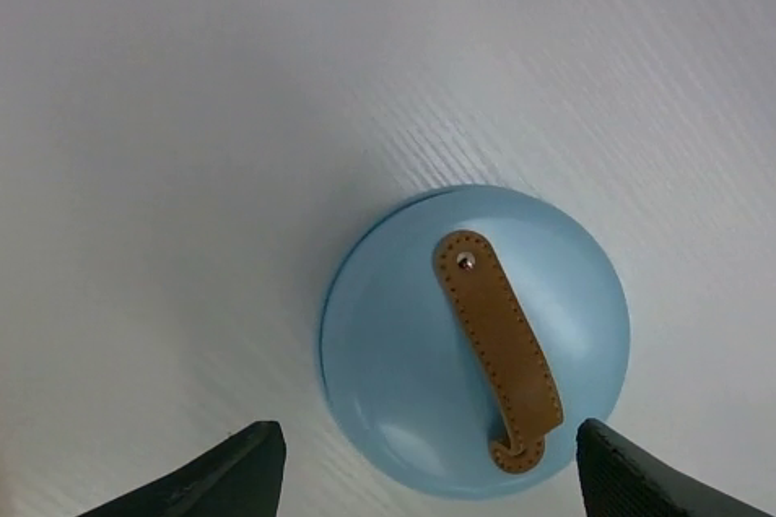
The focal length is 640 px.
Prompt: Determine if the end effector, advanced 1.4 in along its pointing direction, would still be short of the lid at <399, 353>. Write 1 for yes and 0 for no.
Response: 1

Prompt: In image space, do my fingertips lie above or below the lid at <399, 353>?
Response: below

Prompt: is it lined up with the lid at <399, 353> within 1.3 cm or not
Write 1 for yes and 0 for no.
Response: 0

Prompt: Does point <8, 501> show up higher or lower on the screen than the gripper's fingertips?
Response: lower

